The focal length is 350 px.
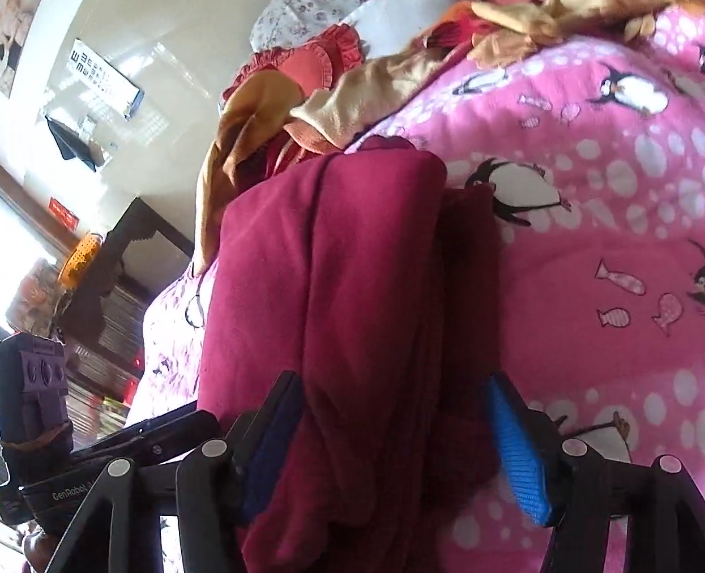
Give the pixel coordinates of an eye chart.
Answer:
(102,69)

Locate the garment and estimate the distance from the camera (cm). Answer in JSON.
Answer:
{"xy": [340, 284], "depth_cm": 14.9}

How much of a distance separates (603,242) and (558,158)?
6.1cm

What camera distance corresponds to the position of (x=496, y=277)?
0.15 meters

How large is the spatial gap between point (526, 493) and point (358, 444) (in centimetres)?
6.6

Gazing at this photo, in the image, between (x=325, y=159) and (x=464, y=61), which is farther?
(x=464, y=61)

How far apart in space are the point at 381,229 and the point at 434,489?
117 millimetres

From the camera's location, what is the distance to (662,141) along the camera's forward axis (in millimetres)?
120

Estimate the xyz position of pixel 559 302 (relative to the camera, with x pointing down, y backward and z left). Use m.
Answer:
(0.007, -0.129, -0.087)

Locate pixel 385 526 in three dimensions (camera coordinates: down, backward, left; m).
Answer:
(0.090, -0.108, -0.010)

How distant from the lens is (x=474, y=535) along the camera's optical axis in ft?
0.37

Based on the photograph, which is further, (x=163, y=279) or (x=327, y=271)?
(x=163, y=279)

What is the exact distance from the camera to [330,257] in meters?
0.16

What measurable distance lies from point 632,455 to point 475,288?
0.334 ft

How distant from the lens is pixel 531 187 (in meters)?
0.15

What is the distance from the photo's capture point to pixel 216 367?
0.19 m

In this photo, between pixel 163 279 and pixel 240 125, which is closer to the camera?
pixel 240 125

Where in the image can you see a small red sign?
[63,213]

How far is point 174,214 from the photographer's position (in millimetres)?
1686

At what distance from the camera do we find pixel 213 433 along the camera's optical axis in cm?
17.4
